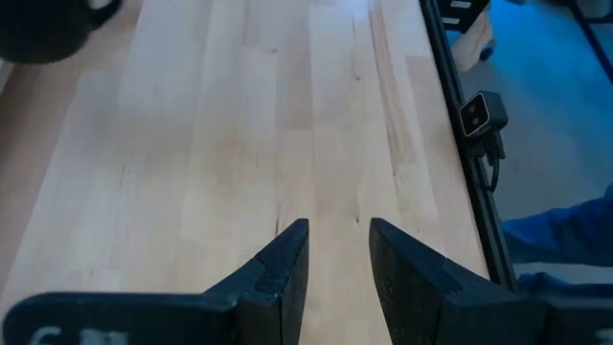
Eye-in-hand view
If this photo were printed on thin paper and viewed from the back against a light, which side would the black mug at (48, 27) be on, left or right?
Right.
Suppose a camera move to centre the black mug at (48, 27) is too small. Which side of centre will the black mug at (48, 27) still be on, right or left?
Left.
